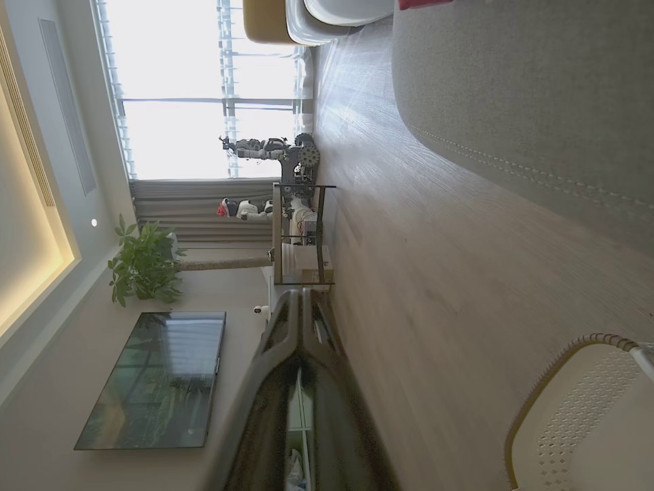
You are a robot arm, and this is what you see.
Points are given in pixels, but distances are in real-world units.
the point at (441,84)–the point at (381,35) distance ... 1.34 m
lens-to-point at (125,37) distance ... 3.27 m
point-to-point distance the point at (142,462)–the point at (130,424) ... 0.29 m
